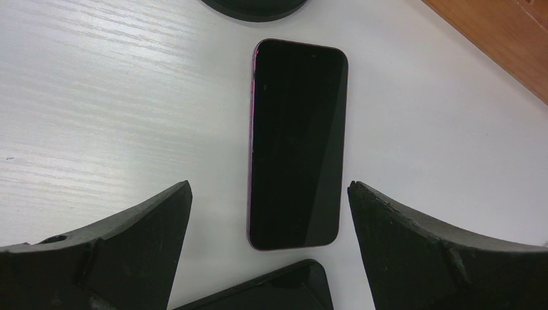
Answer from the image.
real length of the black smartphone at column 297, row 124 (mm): 146
